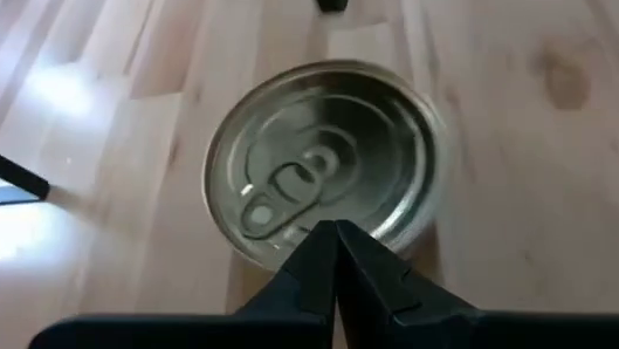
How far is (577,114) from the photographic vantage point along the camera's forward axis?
165 millimetres

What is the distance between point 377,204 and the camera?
12.6 centimetres

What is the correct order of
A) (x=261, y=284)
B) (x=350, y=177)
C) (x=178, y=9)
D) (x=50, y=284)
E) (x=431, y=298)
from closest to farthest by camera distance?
(x=431, y=298)
(x=350, y=177)
(x=261, y=284)
(x=50, y=284)
(x=178, y=9)

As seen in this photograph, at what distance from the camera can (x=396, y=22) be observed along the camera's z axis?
0.706ft

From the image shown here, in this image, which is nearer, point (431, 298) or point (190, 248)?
point (431, 298)

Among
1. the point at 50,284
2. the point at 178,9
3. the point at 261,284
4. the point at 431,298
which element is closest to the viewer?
the point at 431,298

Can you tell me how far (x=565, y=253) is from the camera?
0.457 ft

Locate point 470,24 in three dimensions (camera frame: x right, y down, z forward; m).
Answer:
(0.086, -0.081, 0.203)

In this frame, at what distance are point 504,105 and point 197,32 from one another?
19.3cm

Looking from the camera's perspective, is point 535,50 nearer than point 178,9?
Yes

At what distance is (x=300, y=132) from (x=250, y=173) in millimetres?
23

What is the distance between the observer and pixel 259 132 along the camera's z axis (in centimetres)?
14.0

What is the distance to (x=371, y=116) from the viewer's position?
5.32 inches

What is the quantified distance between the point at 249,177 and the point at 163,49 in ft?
0.528

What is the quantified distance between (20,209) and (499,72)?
0.265 meters

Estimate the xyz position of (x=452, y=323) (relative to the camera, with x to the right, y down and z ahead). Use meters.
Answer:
(0.015, 0.016, 0.041)

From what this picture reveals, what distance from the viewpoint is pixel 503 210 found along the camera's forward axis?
152mm

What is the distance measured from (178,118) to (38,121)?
0.106 meters

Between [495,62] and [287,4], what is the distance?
13.3 centimetres

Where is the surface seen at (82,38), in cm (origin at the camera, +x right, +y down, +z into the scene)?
(-17.0, -10.2, 27.9)

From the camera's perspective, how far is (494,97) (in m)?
0.178

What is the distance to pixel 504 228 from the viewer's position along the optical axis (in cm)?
14.8
